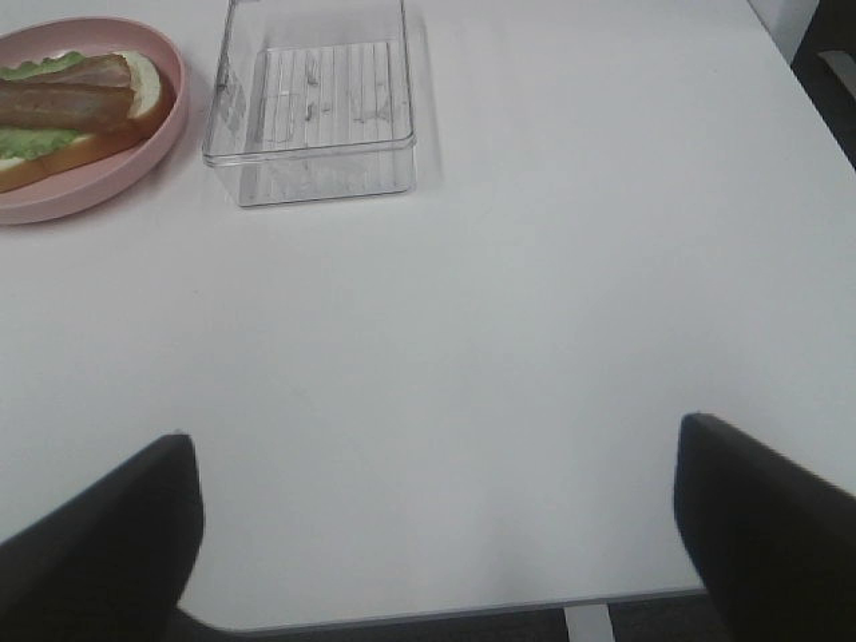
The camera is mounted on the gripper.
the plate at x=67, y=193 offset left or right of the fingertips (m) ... left 0.22
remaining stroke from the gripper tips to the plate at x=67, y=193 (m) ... 0.33
